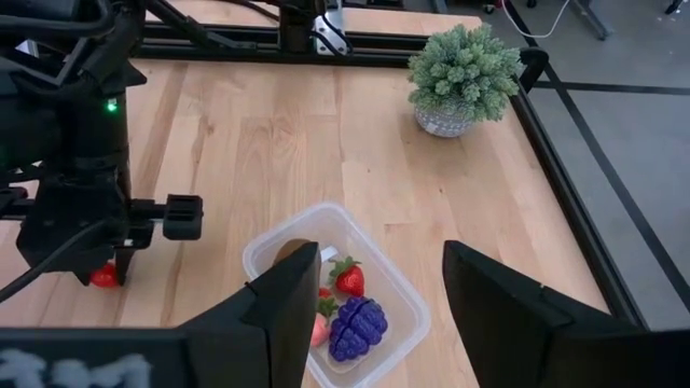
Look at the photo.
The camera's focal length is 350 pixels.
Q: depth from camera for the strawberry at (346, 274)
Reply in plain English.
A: The strawberry at (346, 274) lies at roughly 366 mm from the camera.
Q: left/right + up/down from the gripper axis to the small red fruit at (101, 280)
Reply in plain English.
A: To line the gripper up with the small red fruit at (101, 280) in its own frame, it should move 256 mm to the left and 145 mm down.
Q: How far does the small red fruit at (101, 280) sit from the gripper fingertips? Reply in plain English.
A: Measured at the fingertips, my distance to the small red fruit at (101, 280) is 355 mm.
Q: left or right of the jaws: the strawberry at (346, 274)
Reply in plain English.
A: The strawberry at (346, 274) is positioned to the gripper's left.
